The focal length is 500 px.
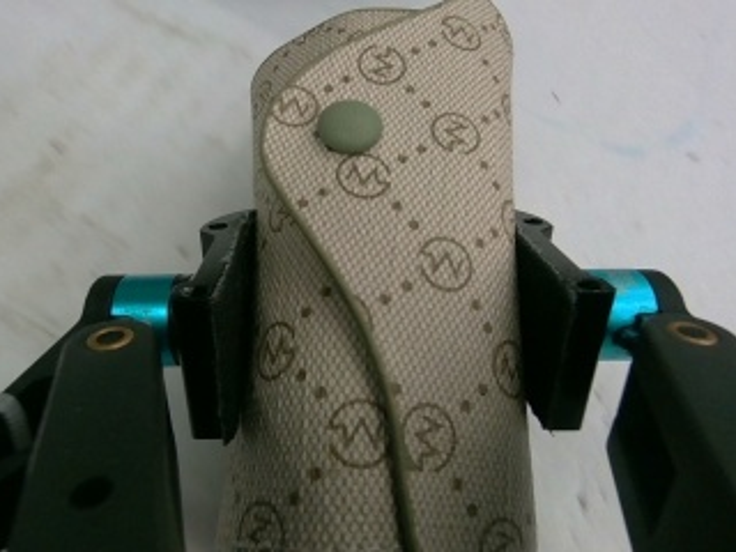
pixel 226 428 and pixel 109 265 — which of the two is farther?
pixel 109 265

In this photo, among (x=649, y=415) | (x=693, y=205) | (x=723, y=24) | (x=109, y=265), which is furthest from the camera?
(x=723, y=24)

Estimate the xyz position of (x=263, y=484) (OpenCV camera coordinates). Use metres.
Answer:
(-0.016, 0.032, 0.075)

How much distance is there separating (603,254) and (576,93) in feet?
0.21

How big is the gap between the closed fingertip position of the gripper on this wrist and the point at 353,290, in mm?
35

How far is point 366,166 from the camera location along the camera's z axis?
0.275 feet

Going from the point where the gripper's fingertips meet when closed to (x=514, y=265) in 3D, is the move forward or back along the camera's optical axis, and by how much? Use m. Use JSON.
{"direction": "back", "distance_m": 0.022}

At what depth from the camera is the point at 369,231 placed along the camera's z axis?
81mm

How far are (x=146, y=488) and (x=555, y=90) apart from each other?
0.18 metres

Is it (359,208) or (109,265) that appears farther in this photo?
(109,265)

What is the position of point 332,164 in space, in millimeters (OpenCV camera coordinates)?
(-6, -19, 83)

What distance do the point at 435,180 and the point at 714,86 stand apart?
166 millimetres

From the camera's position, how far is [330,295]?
0.260 feet

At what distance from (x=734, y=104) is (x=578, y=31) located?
0.201ft

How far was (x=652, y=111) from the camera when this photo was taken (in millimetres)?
180

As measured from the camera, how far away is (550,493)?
0.384ft

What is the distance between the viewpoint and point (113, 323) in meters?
0.07

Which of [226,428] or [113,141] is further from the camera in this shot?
[113,141]

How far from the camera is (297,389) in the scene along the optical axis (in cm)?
7.6

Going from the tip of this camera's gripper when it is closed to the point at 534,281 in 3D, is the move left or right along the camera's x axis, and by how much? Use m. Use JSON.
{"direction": "right", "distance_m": 0.028}

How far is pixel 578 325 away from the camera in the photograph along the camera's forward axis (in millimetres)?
78

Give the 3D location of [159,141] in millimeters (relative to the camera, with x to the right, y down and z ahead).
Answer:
(-59, -38, 138)

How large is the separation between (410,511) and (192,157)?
110 millimetres

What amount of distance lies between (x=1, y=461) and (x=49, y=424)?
0.039ft

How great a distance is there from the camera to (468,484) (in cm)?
7.5

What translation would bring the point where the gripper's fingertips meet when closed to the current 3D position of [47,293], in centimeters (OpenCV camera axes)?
(-7.7, -0.2, 0.1)

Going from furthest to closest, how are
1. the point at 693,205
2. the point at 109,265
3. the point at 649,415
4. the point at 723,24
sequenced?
the point at 723,24, the point at 693,205, the point at 109,265, the point at 649,415
